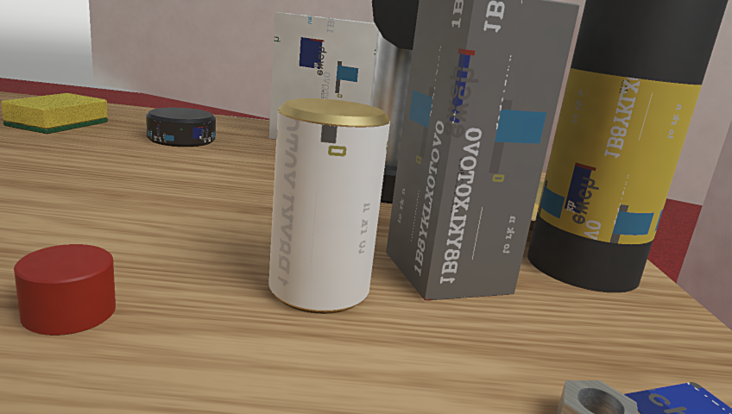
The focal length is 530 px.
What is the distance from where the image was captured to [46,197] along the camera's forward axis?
1.482 ft

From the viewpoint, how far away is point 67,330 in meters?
0.28

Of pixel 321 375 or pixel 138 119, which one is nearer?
pixel 321 375

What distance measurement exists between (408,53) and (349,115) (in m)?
0.24

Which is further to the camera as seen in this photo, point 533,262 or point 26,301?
point 533,262

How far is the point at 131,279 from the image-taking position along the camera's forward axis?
13.28 inches

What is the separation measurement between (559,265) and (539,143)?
4.48 inches

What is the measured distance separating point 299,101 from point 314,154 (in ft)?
0.15

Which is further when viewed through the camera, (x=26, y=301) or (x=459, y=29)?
(x=459, y=29)

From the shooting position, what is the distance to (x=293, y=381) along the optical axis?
0.857 feet

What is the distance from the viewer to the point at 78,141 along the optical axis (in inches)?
24.71

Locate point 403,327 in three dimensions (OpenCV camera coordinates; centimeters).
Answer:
(2.3, 7.3, 31.9)

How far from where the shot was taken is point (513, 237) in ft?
1.17

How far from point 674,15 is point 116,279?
389 mm

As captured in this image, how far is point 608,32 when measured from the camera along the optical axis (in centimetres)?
35.2

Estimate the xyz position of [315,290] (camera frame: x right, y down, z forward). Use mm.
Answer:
(-30, 49, 313)

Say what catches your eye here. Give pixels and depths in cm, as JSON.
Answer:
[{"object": "sponge", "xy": [53, 112], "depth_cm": 64.7}, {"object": "cylinder", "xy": [65, 289], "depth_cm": 26.8}, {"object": "can", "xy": [180, 127], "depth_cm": 64.4}]

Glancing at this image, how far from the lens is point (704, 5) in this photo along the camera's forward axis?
12.99 inches
